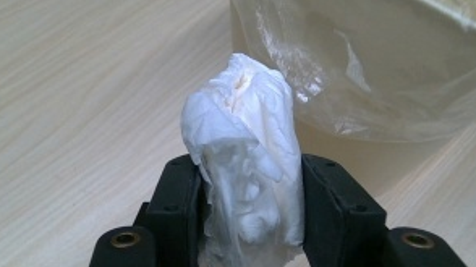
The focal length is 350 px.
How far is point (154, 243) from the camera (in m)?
0.070
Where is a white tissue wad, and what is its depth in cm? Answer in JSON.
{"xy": [237, 114], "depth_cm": 9.5}
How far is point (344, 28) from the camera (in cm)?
13.4
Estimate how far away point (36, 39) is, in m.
0.307
